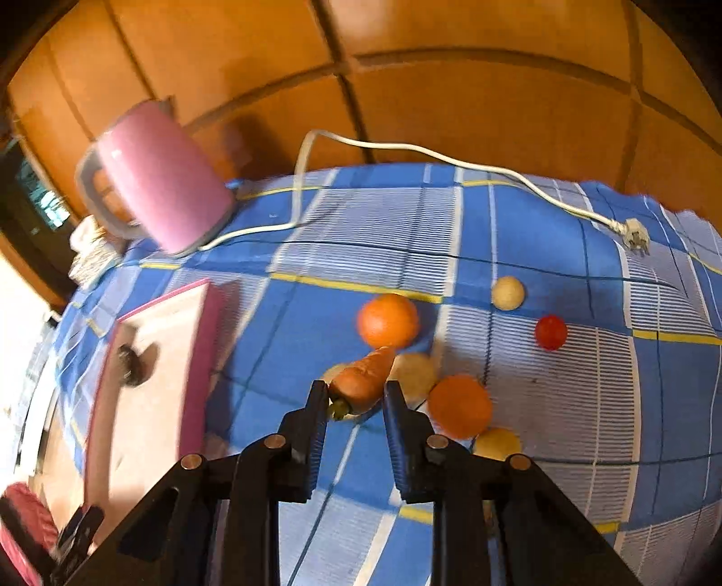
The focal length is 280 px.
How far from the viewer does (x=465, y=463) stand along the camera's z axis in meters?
0.065

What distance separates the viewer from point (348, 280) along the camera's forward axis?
236 millimetres

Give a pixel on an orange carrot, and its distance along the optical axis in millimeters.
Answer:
(363,381), 122 millimeters

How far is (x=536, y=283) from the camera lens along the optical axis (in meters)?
0.190

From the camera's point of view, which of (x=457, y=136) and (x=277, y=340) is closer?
(x=277, y=340)

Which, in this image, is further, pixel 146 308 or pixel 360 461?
pixel 146 308

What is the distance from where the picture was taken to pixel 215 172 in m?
0.324

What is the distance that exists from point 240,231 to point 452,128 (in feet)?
0.975

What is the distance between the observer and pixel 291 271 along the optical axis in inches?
10.15

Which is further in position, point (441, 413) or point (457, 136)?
point (457, 136)

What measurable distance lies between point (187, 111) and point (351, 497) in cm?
58.4

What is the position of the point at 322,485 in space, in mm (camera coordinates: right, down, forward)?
(-21, 108, 150)

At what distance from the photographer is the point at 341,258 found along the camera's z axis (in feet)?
0.822

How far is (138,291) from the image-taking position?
34.9 centimetres

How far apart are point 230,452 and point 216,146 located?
48.3cm

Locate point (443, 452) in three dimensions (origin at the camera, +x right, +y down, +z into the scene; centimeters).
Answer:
(2.6, 4.0, 7.1)

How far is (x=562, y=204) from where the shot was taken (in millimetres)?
216

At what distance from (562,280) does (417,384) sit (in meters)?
0.157
